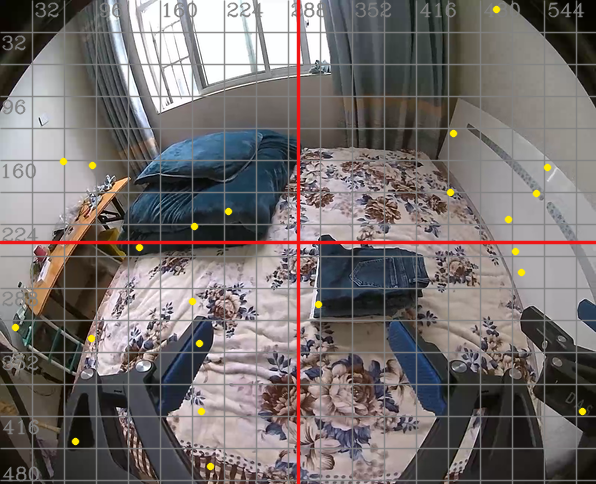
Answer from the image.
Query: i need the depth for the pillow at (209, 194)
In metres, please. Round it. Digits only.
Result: 0.82
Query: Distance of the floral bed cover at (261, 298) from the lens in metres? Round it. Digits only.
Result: 0.69
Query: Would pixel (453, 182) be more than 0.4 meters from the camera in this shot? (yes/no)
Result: yes
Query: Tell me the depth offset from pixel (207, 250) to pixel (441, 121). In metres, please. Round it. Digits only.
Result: 0.22
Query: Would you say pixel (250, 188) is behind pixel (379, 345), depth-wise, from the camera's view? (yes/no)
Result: yes
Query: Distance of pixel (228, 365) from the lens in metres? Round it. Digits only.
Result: 0.55
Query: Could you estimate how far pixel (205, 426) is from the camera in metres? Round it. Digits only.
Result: 0.43
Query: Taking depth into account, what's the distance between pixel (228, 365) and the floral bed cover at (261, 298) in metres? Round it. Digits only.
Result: 0.23
